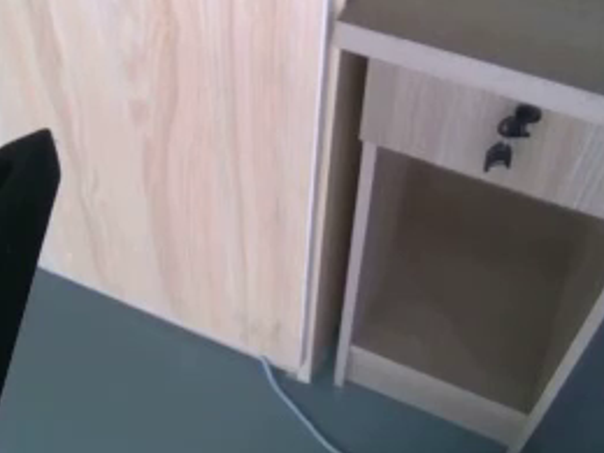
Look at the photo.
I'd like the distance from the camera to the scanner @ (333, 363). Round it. not visible
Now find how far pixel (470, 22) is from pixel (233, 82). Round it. 23 cm
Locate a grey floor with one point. (161, 447)
